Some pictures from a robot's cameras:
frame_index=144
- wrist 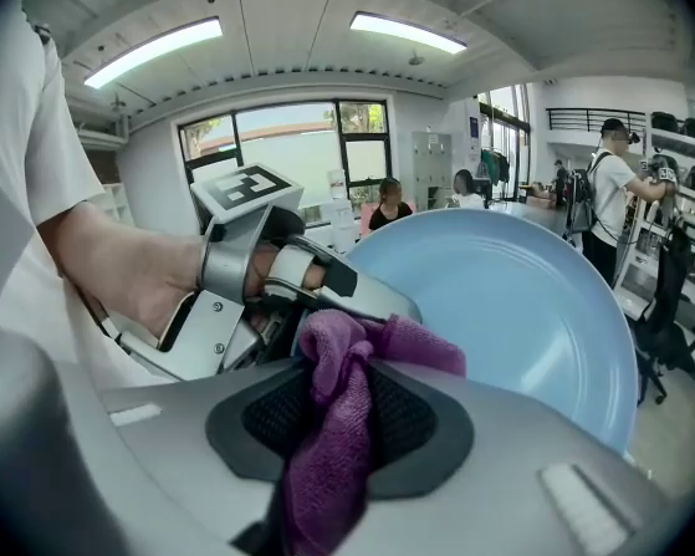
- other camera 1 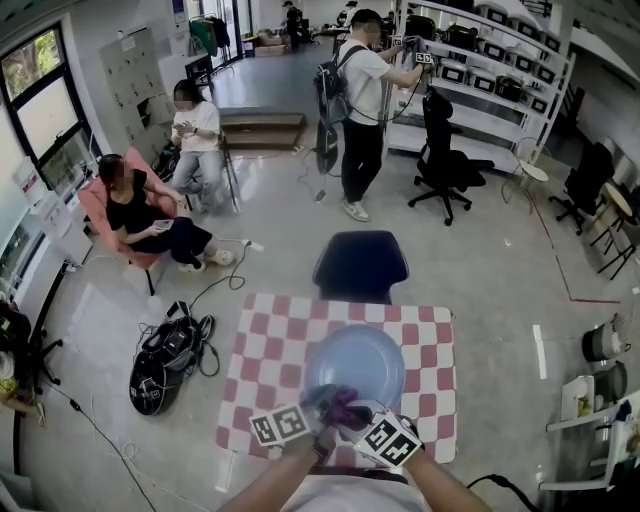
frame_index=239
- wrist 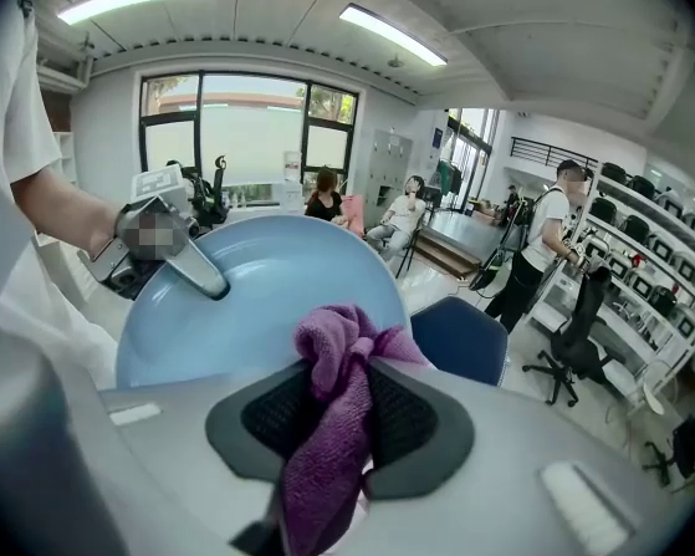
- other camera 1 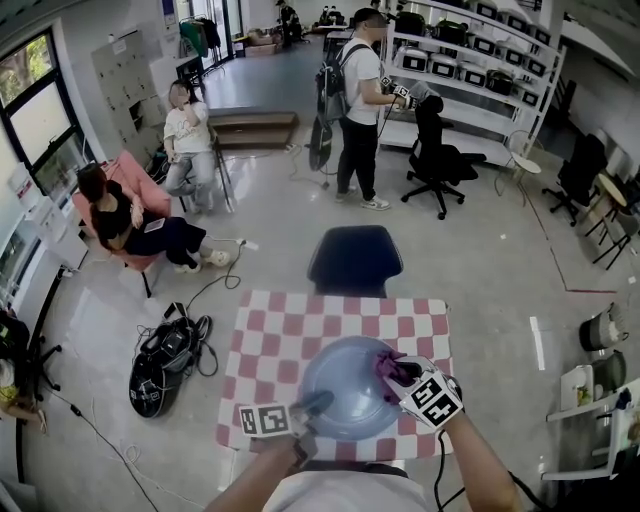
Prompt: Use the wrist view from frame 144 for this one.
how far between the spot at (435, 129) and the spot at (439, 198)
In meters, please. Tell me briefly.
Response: Approximately 1.5 m.

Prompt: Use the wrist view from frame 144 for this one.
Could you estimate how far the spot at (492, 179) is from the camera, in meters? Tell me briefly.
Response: About 3.5 m.

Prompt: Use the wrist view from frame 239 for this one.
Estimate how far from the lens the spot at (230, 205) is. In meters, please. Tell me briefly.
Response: 2.9 m, roughly.

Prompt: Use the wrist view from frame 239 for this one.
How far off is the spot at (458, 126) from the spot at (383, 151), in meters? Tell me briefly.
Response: It comes to 3.5 m.

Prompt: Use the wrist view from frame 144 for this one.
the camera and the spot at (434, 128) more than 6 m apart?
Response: Nope.

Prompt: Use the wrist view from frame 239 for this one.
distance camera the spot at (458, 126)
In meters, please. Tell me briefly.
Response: Maybe 4.0 m.

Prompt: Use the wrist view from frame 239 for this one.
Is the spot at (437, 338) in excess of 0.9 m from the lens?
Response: Nope.

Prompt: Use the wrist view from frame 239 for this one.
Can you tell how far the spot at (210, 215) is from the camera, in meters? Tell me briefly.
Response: It's 2.1 m away.

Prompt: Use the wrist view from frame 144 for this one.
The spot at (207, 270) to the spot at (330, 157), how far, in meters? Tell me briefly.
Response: roughly 3.6 m

